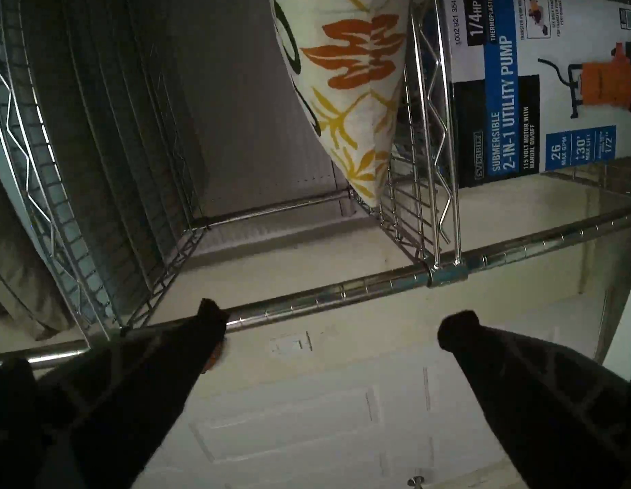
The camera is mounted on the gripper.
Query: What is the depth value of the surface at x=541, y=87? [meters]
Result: 0.315 m.
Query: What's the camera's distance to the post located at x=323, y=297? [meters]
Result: 0.332 m.
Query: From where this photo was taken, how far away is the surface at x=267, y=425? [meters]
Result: 1.082 m.
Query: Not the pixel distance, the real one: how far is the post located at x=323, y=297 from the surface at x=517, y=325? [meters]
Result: 0.986 m.
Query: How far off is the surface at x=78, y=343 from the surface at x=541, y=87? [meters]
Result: 0.565 m.
